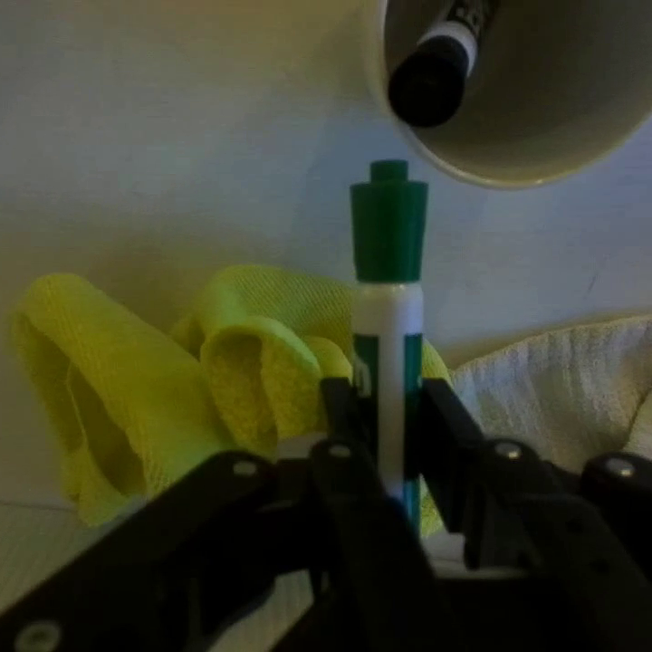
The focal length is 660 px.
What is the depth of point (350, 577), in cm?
8.6
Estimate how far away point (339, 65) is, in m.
0.267
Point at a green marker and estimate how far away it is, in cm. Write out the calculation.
Location: (389, 232)
Edge pixels: (353, 343), (421, 345)
Apparent size = sqrt((421 - 353)^2 + (345 - 343)^2) = 68 px
Physical size: about 1.6 cm
Depth = focal length * physical size / apparent size = 660 * 1.6 / 68 = 15.5 cm
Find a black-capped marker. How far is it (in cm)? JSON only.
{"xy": [430, 86], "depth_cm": 16.0}
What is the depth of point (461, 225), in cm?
29.2
